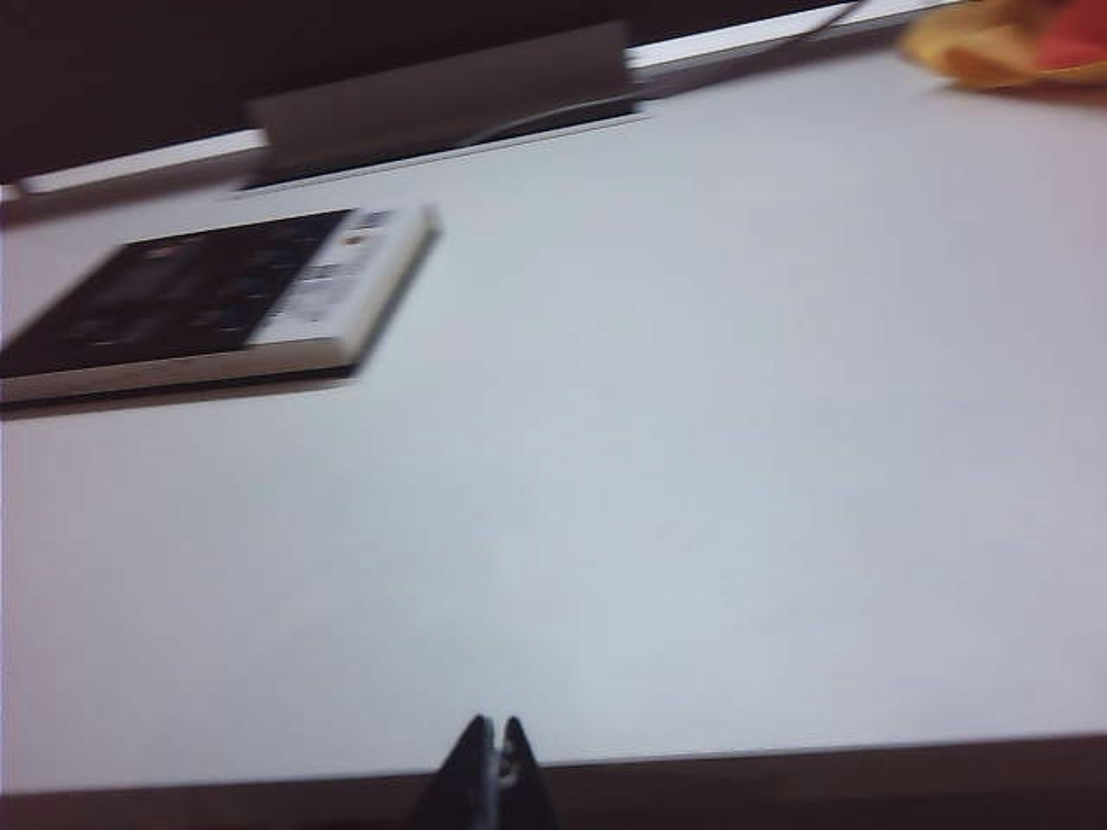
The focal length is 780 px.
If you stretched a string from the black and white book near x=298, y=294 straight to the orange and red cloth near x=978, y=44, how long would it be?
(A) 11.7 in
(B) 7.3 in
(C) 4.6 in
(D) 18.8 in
D
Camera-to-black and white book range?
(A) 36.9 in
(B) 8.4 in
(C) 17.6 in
C
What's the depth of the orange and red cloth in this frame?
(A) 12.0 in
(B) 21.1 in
B
